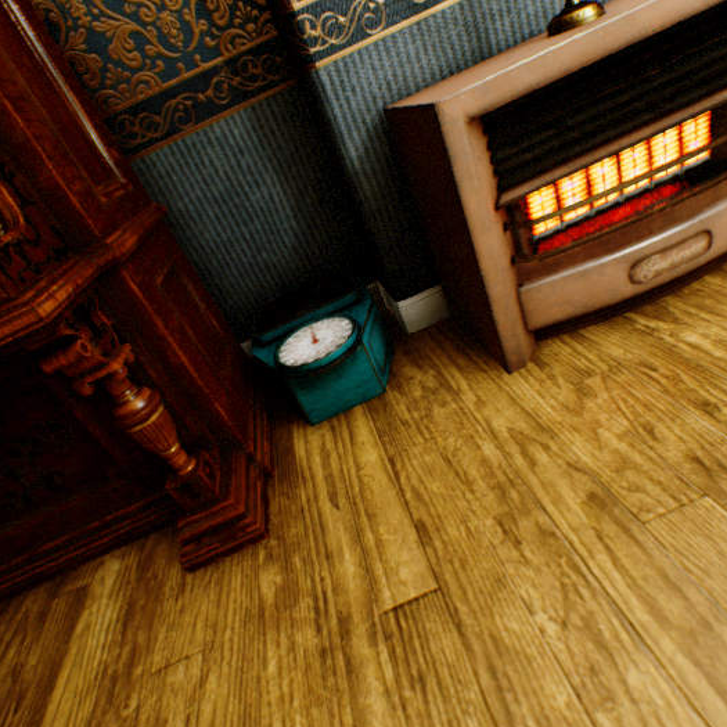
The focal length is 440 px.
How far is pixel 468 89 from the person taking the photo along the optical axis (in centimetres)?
109

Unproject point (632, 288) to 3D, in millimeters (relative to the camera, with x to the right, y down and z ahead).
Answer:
(878, -253, 1488)

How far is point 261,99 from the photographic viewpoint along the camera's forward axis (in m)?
1.72

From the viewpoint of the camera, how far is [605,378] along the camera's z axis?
1395 millimetres

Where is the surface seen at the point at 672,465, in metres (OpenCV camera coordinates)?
(0.73, 0.24, 1.11)

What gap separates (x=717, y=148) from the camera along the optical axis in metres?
1.50

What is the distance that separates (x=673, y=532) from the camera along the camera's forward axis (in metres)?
1.00

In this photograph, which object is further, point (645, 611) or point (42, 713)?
point (42, 713)

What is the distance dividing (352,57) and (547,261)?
0.95 meters

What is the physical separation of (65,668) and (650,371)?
1882mm

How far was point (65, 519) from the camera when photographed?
60.8 inches

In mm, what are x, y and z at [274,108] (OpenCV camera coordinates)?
(-369, -1059, 1745)

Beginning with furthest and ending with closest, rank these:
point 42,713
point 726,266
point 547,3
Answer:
point 726,266 → point 547,3 → point 42,713

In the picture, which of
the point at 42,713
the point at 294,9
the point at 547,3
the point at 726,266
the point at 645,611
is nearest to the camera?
the point at 645,611

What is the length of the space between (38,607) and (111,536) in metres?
0.31

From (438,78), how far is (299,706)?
188 cm

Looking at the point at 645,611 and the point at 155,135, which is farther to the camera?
the point at 155,135

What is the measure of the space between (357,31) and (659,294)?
54.0 inches

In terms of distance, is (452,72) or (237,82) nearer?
(452,72)

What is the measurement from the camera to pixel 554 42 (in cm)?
116

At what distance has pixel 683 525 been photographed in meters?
1.00

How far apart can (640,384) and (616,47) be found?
0.91 m

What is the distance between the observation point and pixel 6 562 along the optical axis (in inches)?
61.4
